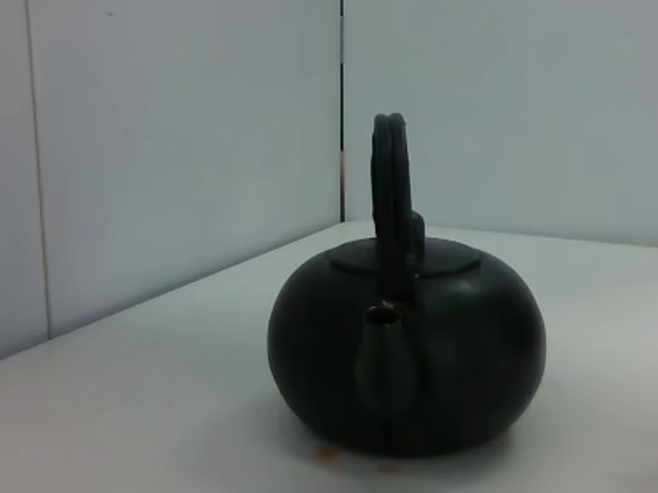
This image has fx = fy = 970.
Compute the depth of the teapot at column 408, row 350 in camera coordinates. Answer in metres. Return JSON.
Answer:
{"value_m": 0.425}
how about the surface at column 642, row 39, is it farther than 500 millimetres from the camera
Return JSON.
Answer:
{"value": true}
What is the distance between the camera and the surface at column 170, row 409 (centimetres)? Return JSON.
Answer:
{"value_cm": 52.4}
